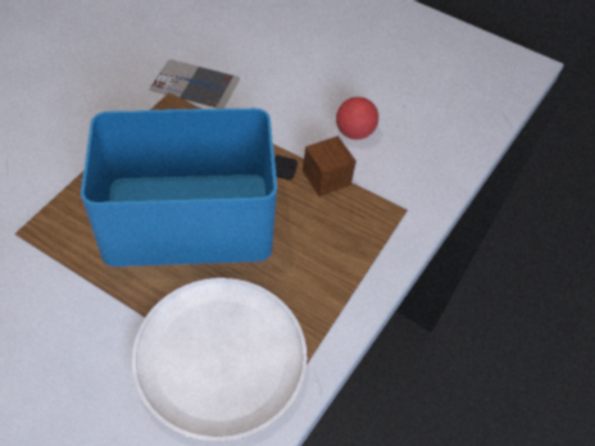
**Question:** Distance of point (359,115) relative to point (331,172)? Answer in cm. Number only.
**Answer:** 8

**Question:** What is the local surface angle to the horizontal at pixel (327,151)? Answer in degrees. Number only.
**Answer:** 0

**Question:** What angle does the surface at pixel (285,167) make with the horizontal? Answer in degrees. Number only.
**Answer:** 1

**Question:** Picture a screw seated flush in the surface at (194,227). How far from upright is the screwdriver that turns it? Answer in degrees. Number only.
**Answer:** 90

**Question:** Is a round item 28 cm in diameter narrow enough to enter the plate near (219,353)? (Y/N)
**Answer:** N.

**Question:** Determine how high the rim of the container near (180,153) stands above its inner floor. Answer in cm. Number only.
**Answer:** 8

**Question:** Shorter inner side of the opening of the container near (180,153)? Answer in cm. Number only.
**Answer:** 10

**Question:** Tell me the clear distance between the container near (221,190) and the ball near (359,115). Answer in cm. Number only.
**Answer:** 9

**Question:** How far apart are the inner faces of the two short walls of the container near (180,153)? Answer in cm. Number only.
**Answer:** 15

